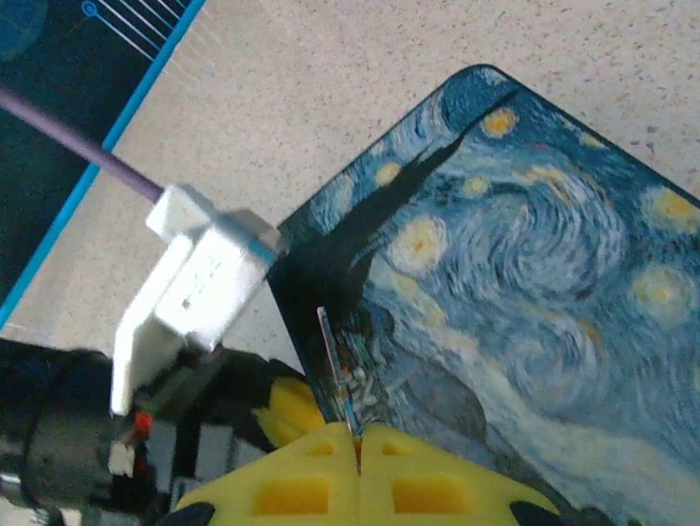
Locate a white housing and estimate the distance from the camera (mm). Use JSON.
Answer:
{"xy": [193, 293], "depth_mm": 153}

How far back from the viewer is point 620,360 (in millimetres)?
118

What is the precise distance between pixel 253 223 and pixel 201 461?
81mm

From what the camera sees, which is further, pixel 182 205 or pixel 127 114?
pixel 127 114

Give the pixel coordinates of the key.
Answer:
[337, 372]

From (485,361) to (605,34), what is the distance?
21.8 centimetres

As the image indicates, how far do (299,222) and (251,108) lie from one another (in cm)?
27.5

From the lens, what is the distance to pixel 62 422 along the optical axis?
0.541 feet

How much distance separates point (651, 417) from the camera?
11.0 centimetres

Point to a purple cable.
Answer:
(59, 134)

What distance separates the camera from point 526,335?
0.134 meters

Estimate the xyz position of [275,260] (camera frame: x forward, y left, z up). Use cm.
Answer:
(15.6, 2.4, 0.1)

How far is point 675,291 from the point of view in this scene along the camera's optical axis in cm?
11.8

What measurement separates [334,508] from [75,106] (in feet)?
2.464

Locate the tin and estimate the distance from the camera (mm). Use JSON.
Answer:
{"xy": [534, 342], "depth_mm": 132}

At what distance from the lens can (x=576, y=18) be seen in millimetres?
274

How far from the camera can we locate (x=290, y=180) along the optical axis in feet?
1.211

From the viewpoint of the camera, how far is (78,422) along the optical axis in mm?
165

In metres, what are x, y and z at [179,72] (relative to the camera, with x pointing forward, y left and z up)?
(0.602, 0.214, 0.239)

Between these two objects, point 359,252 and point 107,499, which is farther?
point 359,252

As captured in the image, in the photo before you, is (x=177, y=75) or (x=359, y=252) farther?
(x=177, y=75)
